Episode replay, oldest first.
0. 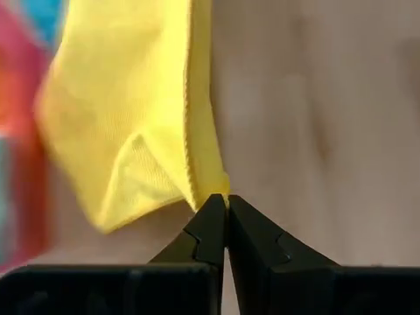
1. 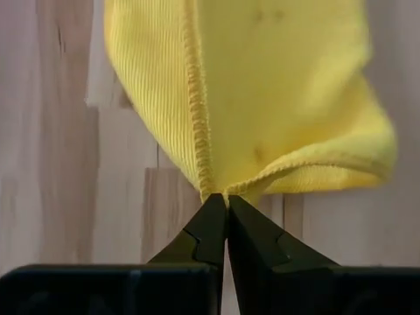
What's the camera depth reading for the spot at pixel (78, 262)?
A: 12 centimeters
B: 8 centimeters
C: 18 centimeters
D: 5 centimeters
C: 18 centimeters
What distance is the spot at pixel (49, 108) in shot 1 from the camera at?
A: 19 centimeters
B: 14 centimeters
A: 19 centimeters
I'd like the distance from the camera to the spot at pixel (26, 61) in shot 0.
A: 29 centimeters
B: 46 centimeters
A: 29 centimeters
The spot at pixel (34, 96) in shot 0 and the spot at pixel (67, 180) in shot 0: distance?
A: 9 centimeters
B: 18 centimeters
A: 9 centimeters
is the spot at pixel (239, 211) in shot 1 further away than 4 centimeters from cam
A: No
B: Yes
B: Yes
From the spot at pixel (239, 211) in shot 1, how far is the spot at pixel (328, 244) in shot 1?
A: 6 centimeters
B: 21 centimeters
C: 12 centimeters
C: 12 centimeters
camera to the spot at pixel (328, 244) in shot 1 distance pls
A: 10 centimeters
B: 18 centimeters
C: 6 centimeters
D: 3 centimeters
B: 18 centimeters
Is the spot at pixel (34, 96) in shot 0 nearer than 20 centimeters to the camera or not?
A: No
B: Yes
A: No
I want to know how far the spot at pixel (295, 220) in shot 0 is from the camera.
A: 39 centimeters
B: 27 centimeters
B: 27 centimeters
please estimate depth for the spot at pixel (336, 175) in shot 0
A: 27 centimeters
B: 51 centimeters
A: 27 centimeters
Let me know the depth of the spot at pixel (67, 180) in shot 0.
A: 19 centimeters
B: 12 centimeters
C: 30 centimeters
C: 30 centimeters
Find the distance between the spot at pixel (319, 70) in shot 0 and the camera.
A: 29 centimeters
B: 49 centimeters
A: 29 centimeters
